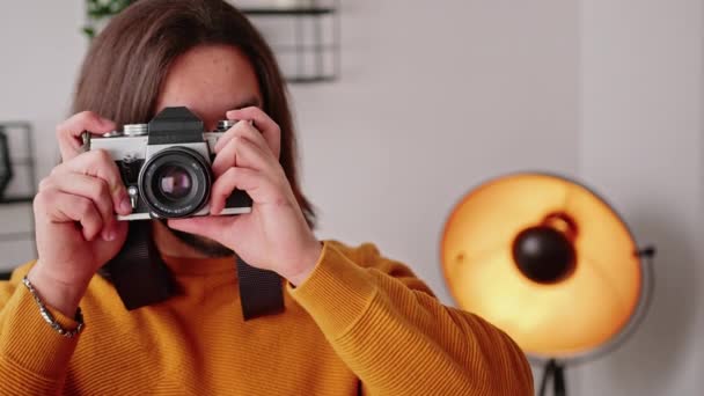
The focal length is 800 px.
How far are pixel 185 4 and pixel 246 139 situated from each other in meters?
0.27

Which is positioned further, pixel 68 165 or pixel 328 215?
pixel 328 215

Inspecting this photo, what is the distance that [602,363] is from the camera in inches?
75.5

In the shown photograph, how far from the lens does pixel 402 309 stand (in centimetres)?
84

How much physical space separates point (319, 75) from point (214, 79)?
837 millimetres

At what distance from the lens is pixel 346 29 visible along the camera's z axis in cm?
177

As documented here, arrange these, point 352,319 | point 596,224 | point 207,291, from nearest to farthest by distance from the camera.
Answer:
point 352,319 < point 207,291 < point 596,224

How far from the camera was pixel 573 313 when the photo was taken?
149cm

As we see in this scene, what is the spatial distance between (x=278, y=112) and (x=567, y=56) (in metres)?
1.12

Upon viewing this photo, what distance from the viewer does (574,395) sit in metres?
2.03

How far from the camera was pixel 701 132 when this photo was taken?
62.6 inches

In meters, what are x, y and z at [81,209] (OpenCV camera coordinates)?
(-0.28, 0.01, 0.82)

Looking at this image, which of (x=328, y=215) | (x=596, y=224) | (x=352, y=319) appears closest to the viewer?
(x=352, y=319)

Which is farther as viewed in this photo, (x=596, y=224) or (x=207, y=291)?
(x=596, y=224)

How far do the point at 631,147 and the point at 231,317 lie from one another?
1.17m

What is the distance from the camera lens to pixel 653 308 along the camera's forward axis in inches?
69.8

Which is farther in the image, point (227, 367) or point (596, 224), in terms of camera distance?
point (596, 224)

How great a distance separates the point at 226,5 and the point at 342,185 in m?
0.79

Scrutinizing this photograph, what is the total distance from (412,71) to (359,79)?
0.43 feet

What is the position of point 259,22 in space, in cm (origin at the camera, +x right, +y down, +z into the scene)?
(-20, -37, 171)

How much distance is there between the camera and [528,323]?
4.91ft

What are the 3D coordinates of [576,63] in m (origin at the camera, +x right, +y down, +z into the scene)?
(0.55, -0.33, 1.97)

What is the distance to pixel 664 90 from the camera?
169 cm
